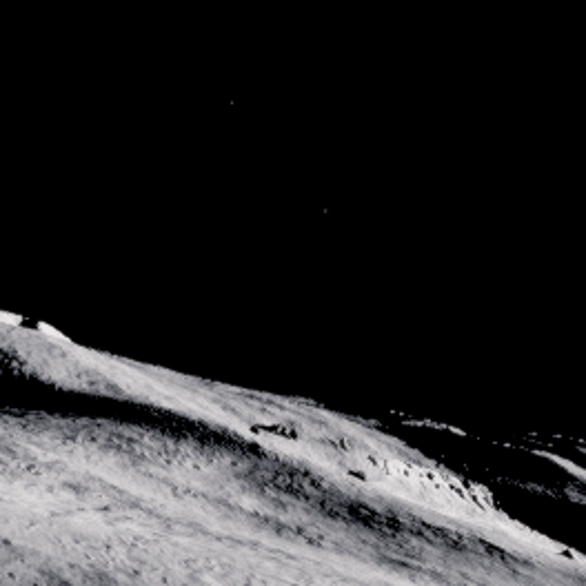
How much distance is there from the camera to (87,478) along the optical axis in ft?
151

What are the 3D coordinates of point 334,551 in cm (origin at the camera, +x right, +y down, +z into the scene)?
(307, 1866, 4825)

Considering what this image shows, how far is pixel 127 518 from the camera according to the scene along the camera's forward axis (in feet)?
108

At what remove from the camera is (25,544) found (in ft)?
49.5

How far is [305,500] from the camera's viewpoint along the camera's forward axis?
67859 millimetres

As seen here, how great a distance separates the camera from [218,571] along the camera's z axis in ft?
60.2

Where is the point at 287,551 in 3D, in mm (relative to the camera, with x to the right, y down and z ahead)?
(-155, 14940, 38897)

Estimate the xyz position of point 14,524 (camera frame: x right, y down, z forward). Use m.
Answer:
(-6.43, 5.65, 17.01)

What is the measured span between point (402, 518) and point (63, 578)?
59.4 m

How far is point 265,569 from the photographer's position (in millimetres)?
21504

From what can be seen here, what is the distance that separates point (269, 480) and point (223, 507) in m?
18.1

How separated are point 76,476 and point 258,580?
29799 mm

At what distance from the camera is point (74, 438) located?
65584 mm

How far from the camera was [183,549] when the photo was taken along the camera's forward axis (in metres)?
20.7

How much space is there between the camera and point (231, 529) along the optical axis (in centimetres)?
4425
